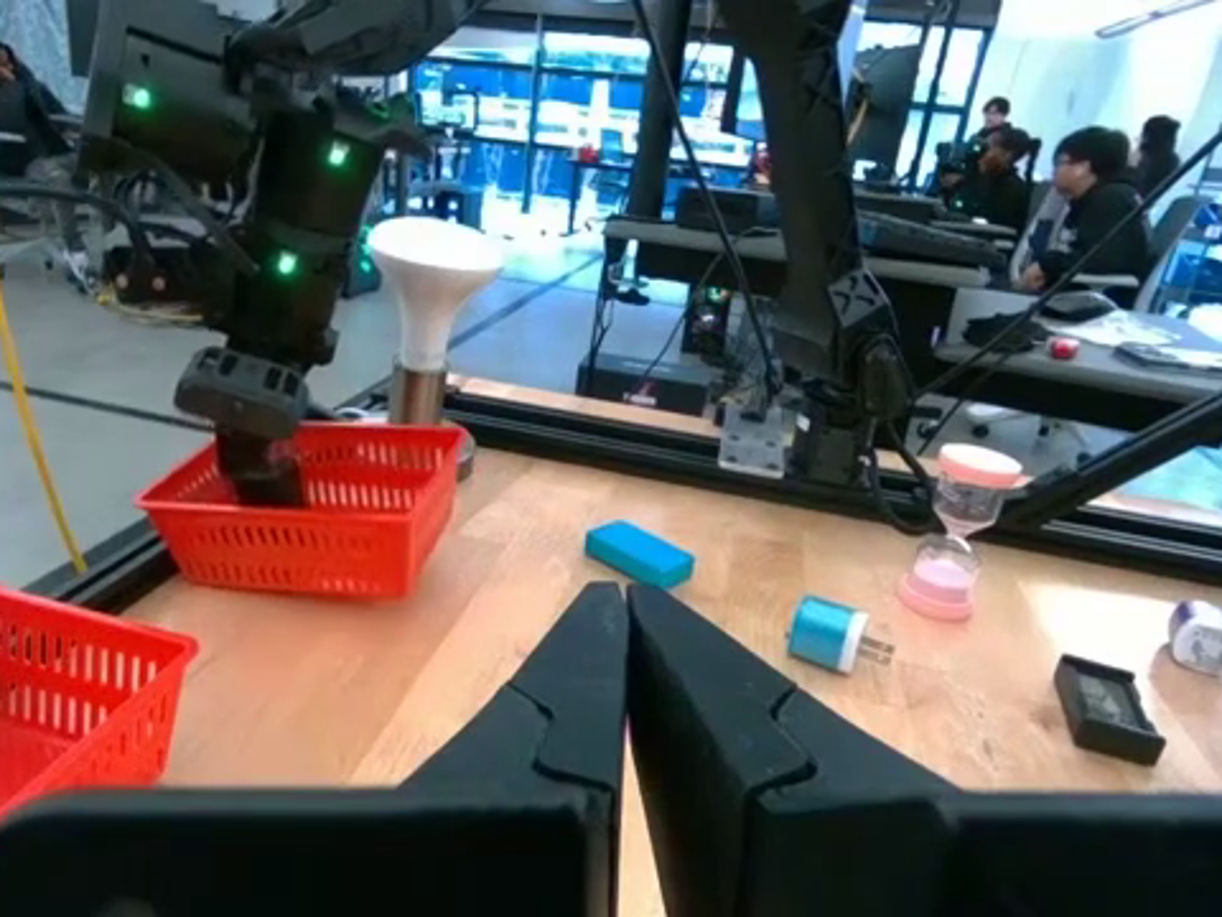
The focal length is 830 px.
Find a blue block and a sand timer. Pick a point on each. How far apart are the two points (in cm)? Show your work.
Blue block: pixel (625, 546), depth ≈ 50.5 cm
Sand timer: pixel (981, 472), depth ≈ 46.2 cm
Offset across the image ≈ 20.2 cm
Depth offset = 50.5 − 46.2 = 4.3 cm
Straight-line distance = √(offset across the image² + depth offset²) = √(20.2² + 4.3²) = 20.7 cm
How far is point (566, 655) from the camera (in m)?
0.08
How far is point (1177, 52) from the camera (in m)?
3.50
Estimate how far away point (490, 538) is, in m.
0.53
